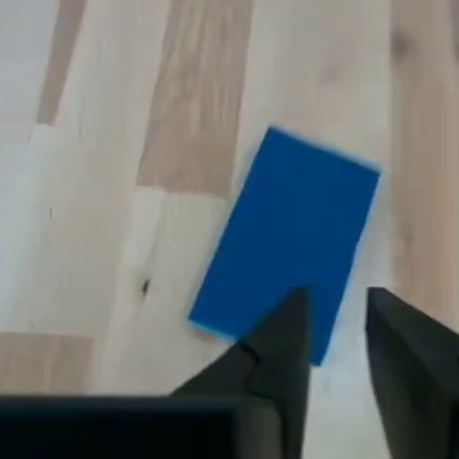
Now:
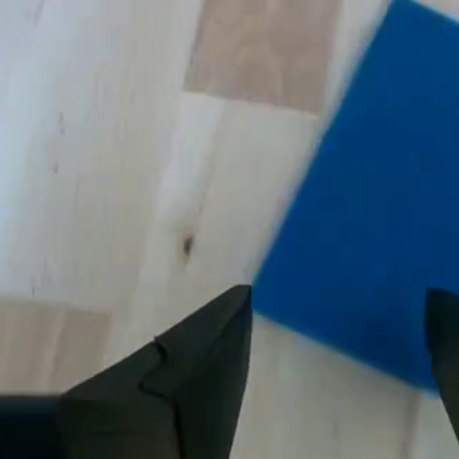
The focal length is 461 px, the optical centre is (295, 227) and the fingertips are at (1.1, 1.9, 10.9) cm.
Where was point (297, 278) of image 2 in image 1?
[221, 301]
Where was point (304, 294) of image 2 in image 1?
[226, 310]
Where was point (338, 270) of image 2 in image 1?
[246, 294]
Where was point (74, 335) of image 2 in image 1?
[66, 354]
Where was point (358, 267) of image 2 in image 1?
[258, 291]
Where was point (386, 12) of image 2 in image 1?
[263, 137]
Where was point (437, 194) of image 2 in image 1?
[302, 244]
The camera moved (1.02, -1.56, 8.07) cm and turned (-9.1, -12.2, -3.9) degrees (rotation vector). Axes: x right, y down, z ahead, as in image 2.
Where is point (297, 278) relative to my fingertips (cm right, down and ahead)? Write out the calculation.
In image 1: (221, 301)
Lens distortion: small
With the camera's turn undone = (221, 301) rotated by (9.1, 12.2, 3.9) degrees = (318, 225)
Disparity in y = 225 - 278 = -53 px
Pixels from centre = 225 - 227 = -2 px
Depth = (focal length × move down - pixels from centre × move ahead) / disparity = (461 × (-1.56) - (-2) × 8.07) / (-53) = (-719.16 - (-16.14)) / (-53) = -703.02 / (-53) = 13.3 cm
Right of the camera = (x - centre x) × depth / focal length = (297 - 295) × 13.3 / 461 = 0.1 cm
Down from the camera = (y - centre y) × depth / focal length = (278 - 227) × 13.3 / 461 = 1.5 cm
Offset = (right, down, depth) - fingertips = (0.1, 1.5, 13.3) - (1.1, 1.9, 10.9) = (-1.0, -0.4, 2.4) cm
Would the fingertips close on that exact spot? no
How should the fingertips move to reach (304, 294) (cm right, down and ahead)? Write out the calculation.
In image 1: (226, 310)
Lens distortion: small
With the camera's turn undone = (226, 310) rotated by (9.1, 12.2, 3.9) degrees = (322, 234)
Disparity in y = 234 - 294 = -60 px
Pixels from centre = 234 - 227 = 7 px
Depth = (focal length × move down - pixels from centre × move ahead) / disparity = (461 × (-1.56) - 7 × 8.07) / (-60) = (-719.16 - 56.49) / (-60) = -775.65 / (-60) = 12.9 cm
Right of the camera = (x - centre x) × depth / focal length = (304 - 295) × 12.9 / 461 = 0.3 cm
Down from the camera = (y - centre y) × depth / focal length = (294 - 227) × 12.9 / 461 = 1.9 cm
Offset = (right, down, depth) - fingertips = (0.3, 1.9, 12.9) - (1.1, 1.9, 10.9) = (-0.8, 0.0, 2.0) cm
Would the fingertips close on that exact spot? no
